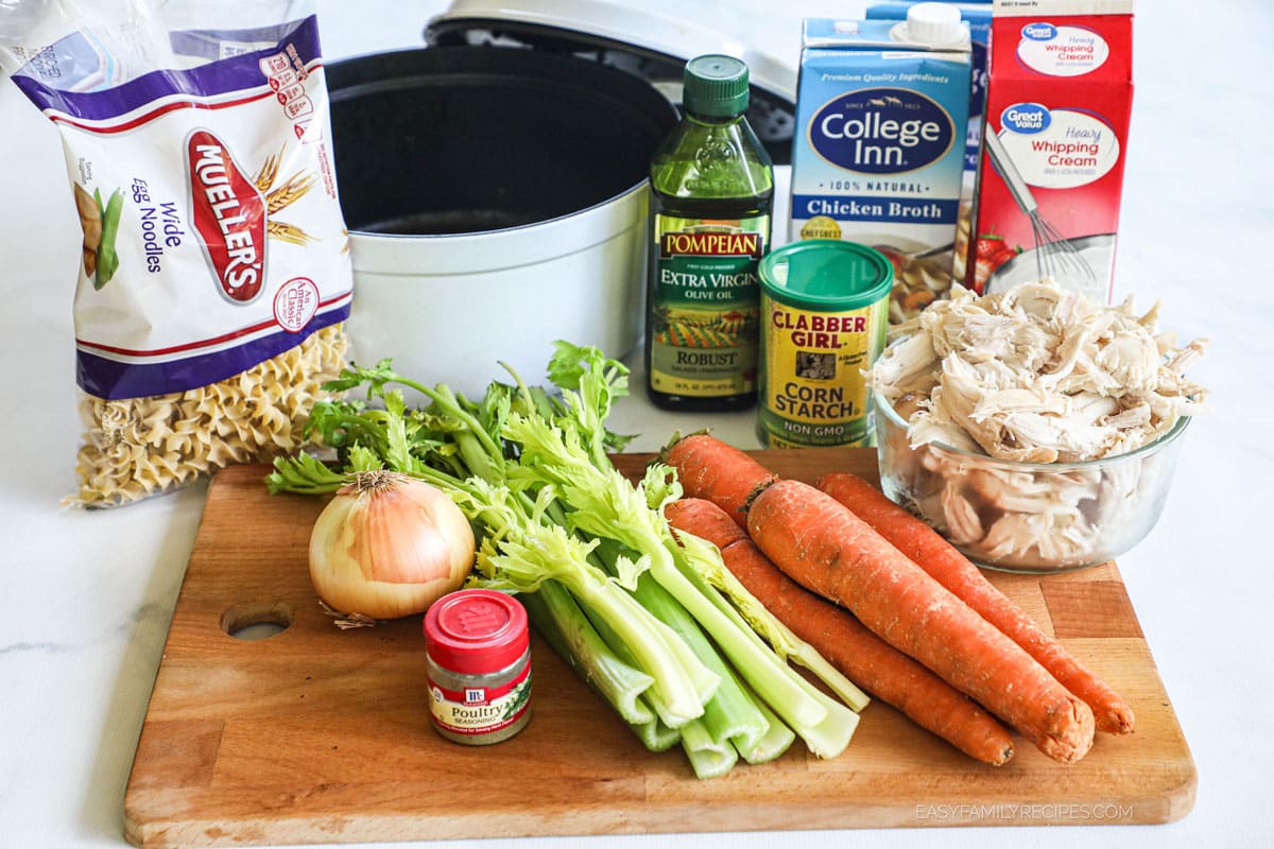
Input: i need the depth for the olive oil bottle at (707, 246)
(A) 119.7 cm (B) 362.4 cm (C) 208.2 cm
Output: (A) 119.7 cm
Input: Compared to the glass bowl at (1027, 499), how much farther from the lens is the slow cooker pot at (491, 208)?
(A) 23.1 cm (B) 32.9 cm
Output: (B) 32.9 cm
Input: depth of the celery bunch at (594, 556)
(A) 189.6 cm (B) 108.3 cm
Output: (B) 108.3 cm
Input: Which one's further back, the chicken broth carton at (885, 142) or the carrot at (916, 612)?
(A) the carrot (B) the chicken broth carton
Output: (B) the chicken broth carton
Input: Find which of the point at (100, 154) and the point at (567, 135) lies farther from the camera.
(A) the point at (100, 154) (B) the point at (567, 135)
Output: (B) the point at (567, 135)
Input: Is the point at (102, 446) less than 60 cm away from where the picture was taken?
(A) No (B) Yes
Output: (A) No
